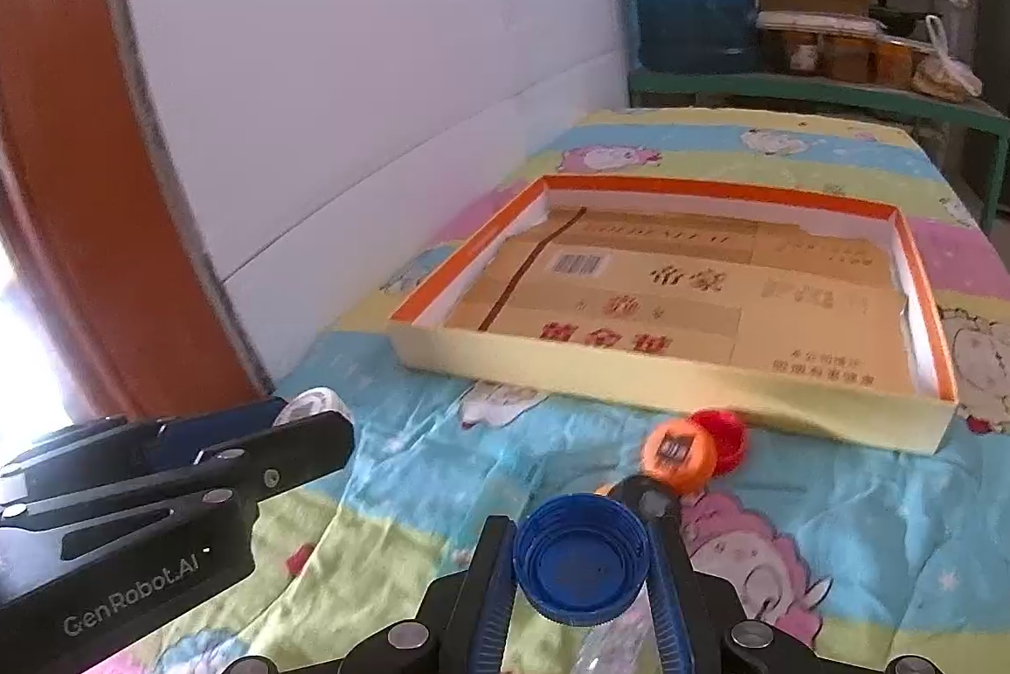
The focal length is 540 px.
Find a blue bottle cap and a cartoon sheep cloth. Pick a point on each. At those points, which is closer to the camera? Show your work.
Blue bottle cap: at (583, 552), depth ≈ 11.7 cm
Cartoon sheep cloth: at (733, 545), depth ≈ 20.1 cm
Depths: 11.7 < 20.1
Answer: blue bottle cap
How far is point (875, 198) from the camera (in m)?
0.441
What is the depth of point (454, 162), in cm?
48.7
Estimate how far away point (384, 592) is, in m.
0.202
